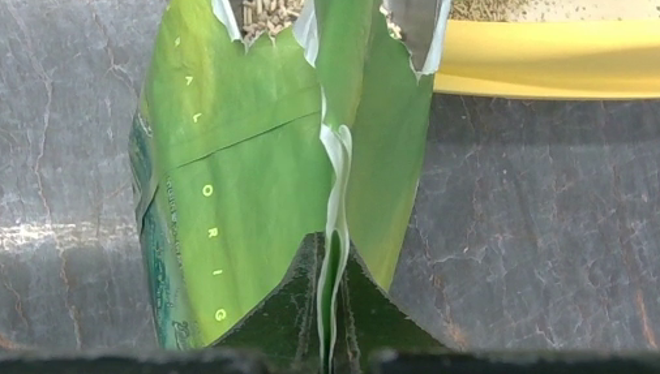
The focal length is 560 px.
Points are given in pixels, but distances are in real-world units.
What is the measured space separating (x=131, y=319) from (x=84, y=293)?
0.037m

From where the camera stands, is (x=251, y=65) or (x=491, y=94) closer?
(x=251, y=65)

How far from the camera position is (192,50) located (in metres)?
0.193

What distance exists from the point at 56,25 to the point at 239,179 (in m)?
0.275

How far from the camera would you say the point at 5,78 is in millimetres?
380

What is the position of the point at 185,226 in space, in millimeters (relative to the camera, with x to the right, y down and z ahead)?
(-49, 13, 194)

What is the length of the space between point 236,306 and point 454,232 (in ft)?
0.961

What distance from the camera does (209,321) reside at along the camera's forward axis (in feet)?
0.609

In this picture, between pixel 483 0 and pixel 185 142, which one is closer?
pixel 185 142

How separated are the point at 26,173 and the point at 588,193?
0.431 metres

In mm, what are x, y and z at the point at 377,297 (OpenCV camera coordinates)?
(9, 20, 101)

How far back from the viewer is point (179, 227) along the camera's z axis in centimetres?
19.5

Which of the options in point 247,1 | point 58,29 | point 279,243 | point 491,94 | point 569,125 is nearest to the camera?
point 279,243

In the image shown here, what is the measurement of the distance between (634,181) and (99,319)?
0.438 m

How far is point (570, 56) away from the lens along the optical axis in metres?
0.324

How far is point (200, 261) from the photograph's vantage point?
19.1 centimetres

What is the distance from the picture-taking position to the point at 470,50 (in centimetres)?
32.7

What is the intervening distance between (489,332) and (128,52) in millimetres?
349

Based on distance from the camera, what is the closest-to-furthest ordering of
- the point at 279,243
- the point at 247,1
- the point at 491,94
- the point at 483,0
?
the point at 279,243 < the point at 247,1 < the point at 491,94 < the point at 483,0

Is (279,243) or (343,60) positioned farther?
(279,243)

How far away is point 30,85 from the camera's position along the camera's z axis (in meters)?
0.383

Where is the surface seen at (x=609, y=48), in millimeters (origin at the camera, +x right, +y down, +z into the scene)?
(159, -79, 315)

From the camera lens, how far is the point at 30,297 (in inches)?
15.34
